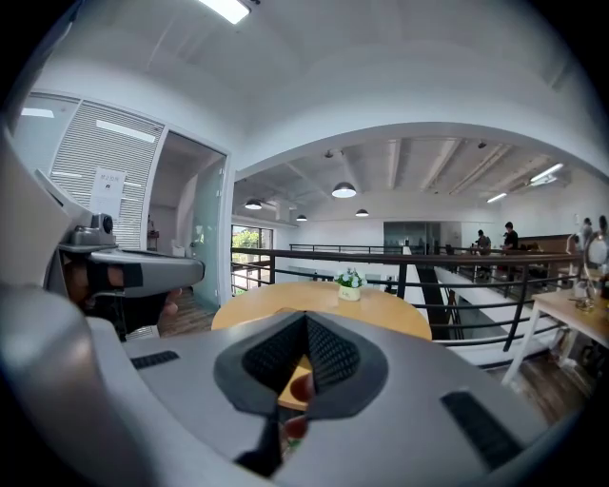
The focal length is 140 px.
Query: Where in the image do you see any table, and how far from the camera (in feet)? Format: JSON
Result: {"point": [313, 300], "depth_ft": 2.4}
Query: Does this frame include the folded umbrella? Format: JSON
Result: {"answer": false}
Query: What's the camera depth reading for pixel (254, 184) (feet)? Format: JSON
Result: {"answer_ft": 15.6}
